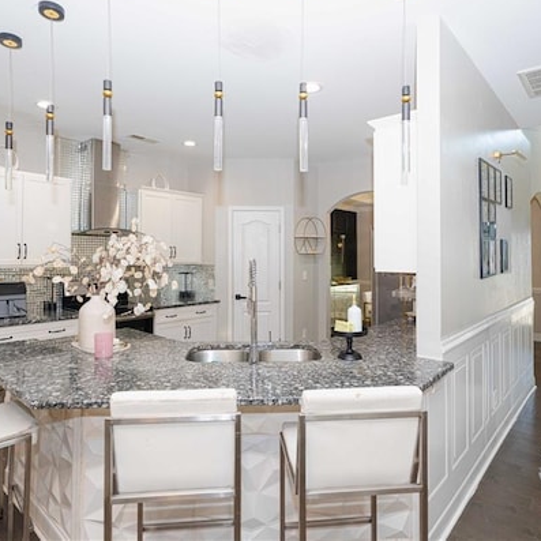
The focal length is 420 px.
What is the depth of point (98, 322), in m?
2.418
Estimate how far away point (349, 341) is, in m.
2.273
